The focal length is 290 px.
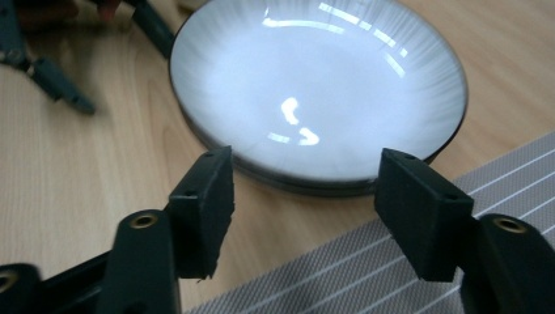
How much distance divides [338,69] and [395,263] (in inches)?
5.61

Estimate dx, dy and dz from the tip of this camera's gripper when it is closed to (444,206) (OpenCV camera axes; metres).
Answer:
(0.032, 0.006, -0.043)

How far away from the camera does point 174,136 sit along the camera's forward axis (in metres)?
0.19

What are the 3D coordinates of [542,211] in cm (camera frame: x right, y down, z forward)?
(16.7, 3.5, 17.8)

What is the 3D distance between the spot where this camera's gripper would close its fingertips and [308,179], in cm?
2.6

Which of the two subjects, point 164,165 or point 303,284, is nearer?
point 303,284

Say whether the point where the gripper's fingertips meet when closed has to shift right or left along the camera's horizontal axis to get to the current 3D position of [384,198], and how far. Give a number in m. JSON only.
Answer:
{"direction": "right", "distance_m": 0.027}

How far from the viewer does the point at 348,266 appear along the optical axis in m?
0.15

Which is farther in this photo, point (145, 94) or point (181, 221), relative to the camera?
point (145, 94)

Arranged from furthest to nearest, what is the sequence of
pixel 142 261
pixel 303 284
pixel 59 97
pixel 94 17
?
pixel 94 17, pixel 59 97, pixel 303 284, pixel 142 261

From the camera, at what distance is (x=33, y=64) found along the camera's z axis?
6.69 inches

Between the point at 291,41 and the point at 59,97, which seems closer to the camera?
the point at 59,97

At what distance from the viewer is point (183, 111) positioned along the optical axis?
15.5cm

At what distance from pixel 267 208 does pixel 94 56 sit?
193 millimetres

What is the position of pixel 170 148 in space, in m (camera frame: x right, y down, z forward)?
(-0.070, -0.005, 0.188)

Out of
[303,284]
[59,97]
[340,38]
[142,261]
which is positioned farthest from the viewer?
[340,38]

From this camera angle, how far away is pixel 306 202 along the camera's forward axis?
0.567ft

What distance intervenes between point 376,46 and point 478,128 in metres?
0.10

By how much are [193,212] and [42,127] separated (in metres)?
0.19

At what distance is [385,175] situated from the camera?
0.10m

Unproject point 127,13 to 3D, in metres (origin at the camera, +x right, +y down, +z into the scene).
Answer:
(-0.139, -0.133, 0.263)

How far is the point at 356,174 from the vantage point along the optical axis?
159 mm

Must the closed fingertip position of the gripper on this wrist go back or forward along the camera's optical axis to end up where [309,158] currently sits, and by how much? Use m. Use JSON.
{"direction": "forward", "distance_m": 0.060}

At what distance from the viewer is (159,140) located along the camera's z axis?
19.1 cm

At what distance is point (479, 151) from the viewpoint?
0.20 meters

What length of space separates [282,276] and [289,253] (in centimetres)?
1.3

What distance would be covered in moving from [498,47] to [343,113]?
0.644 feet
